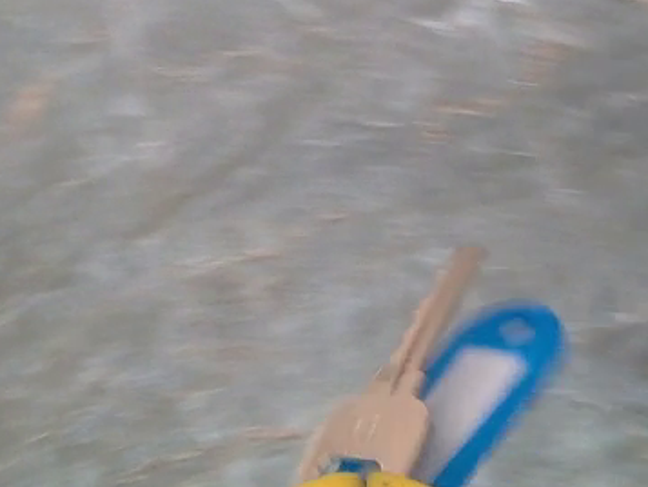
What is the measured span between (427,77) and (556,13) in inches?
1.50

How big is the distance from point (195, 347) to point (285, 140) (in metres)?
0.073

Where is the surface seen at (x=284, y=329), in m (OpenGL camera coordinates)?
(-0.012, -0.026, -0.214)

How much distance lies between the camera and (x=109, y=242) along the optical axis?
26.5cm

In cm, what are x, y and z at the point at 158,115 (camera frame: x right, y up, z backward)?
(-5.9, 4.6, -25.9)

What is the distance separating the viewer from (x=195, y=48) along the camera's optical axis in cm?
25.2

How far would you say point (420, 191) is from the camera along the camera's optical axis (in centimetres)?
19.3

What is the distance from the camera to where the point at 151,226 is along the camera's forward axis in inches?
9.97

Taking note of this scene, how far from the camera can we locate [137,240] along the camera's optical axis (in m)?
0.257

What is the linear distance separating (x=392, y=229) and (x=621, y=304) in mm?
64

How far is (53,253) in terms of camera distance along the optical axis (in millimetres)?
284

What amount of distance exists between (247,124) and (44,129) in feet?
0.363

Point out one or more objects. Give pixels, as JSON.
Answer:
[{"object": "small metal key", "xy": [409, 377]}]

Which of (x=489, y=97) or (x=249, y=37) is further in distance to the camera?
(x=249, y=37)

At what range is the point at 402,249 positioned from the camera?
195 millimetres

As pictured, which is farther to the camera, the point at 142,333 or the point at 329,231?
the point at 142,333

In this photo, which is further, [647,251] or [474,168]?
[474,168]

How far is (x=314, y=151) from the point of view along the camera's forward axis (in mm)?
216
